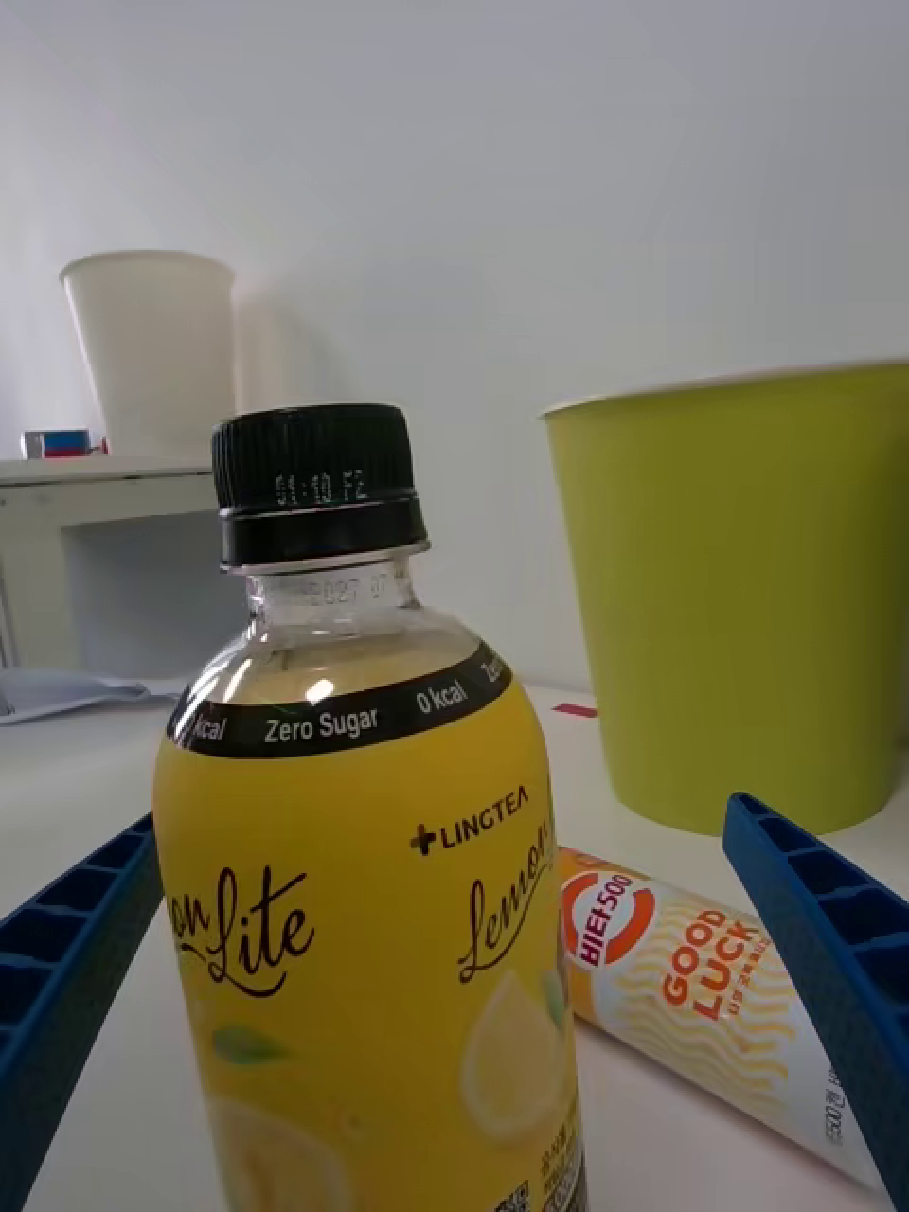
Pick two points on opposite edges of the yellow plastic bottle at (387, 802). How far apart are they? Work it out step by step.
Real size ≈ 5.9 cm
Opposite edges: (156, 824), (550, 788)
Size in the image = √((550 - 156)² + (824 - 788)²) = 396 px
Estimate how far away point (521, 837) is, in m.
0.105
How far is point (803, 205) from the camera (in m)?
0.439
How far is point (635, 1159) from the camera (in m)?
0.211
